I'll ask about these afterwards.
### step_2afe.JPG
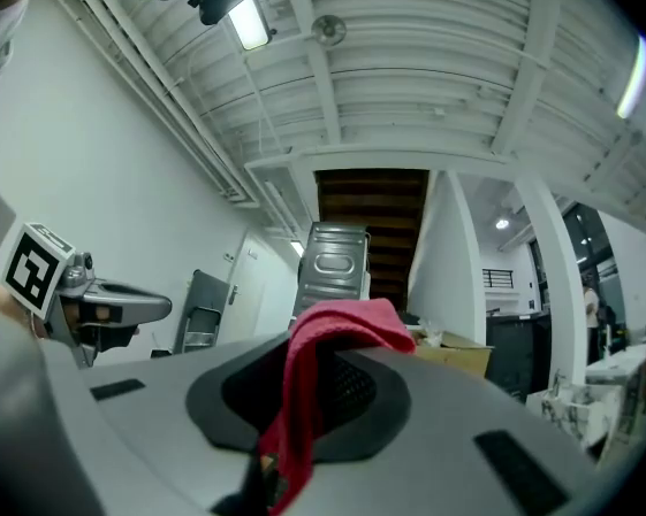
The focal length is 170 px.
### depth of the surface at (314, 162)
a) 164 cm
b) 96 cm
a

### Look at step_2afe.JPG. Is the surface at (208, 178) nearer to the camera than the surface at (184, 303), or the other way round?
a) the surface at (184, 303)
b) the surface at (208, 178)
a

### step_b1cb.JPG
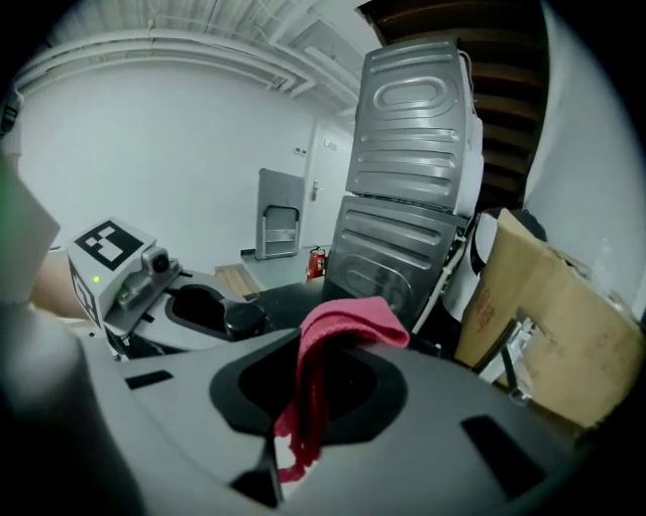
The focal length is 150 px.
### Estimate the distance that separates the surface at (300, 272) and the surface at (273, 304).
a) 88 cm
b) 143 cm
b

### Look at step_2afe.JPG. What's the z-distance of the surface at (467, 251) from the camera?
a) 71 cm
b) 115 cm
b

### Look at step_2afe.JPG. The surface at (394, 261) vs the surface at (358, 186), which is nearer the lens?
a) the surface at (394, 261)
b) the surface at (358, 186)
b

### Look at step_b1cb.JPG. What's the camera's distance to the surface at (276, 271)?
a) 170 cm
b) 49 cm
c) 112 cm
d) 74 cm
a

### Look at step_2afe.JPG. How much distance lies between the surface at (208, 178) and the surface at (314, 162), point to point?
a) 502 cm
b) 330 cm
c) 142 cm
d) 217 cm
c

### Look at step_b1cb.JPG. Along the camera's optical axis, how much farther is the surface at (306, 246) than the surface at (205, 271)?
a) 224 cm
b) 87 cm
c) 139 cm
b

